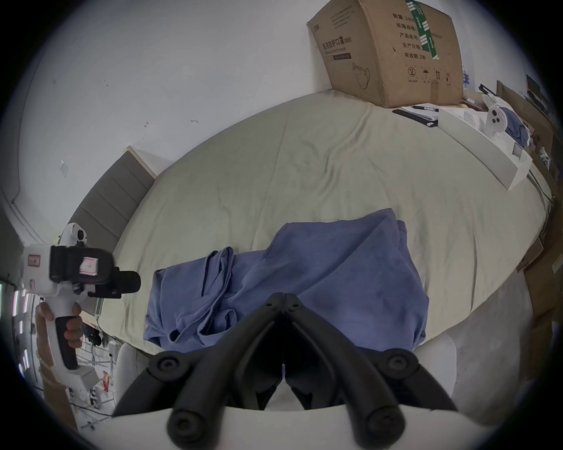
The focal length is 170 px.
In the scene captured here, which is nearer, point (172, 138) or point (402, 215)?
point (402, 215)

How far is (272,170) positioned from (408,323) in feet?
1.241

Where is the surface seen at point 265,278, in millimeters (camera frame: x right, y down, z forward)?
(-19, 63, 191)

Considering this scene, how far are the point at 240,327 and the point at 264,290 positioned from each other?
121 mm

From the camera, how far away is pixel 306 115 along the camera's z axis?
0.555 m

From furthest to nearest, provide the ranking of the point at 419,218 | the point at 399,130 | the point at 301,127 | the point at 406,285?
the point at 301,127, the point at 399,130, the point at 419,218, the point at 406,285

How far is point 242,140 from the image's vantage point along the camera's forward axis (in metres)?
0.622

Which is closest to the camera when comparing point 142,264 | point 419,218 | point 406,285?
point 406,285

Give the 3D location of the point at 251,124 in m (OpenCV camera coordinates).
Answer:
(-0.152, -0.522, 0.750)

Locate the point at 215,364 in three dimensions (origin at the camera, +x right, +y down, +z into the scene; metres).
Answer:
(-0.023, 0.049, 0.043)

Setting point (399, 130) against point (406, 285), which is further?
point (399, 130)

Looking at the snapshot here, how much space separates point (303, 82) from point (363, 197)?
3.275 feet

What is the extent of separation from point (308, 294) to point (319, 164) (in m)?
0.264

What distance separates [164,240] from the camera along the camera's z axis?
0.395 m

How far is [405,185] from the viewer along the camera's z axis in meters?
0.223

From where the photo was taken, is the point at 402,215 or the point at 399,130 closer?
the point at 402,215

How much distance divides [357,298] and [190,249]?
0.327 meters

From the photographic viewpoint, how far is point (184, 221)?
406 mm

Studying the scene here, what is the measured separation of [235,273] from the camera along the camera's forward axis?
0.212 meters

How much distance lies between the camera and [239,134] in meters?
0.709

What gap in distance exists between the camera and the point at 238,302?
18.3cm

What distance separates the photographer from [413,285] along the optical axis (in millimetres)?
135

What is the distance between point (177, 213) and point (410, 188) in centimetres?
58.8
